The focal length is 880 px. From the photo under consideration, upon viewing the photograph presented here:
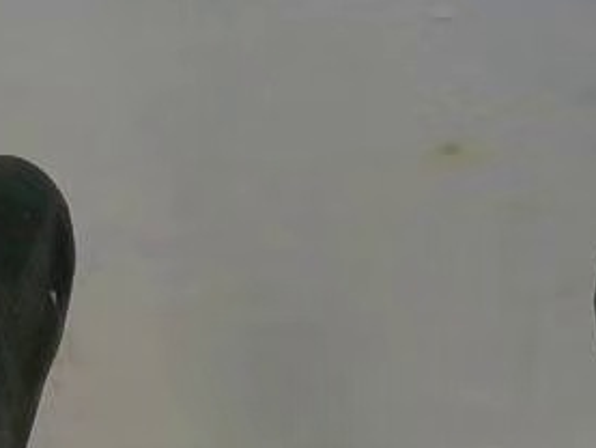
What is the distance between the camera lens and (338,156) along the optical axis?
350 mm

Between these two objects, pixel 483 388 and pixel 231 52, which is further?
pixel 483 388

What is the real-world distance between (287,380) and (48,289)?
347 millimetres

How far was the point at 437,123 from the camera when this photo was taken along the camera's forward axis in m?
0.341

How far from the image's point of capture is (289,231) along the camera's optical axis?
0.373m

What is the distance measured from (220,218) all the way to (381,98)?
87 millimetres

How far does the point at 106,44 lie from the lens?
319mm

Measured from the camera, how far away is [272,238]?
375mm

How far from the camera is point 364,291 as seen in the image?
1.295 ft

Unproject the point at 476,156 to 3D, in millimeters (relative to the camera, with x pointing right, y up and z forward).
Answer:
(71, 27, 350)

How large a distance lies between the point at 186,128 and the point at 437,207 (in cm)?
11.0

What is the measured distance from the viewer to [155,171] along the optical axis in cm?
35.4

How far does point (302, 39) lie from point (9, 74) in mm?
112

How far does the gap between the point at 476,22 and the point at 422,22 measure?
0.020 meters

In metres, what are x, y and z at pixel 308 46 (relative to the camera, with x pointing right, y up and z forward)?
(0.004, 0.065, 0.319)

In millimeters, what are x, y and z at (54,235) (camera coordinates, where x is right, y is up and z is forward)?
(-27, -1, 96)

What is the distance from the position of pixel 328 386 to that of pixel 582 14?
21.7 cm

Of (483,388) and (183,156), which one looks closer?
(183,156)

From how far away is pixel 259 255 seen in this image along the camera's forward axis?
1.251 ft

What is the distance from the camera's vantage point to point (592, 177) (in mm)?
356
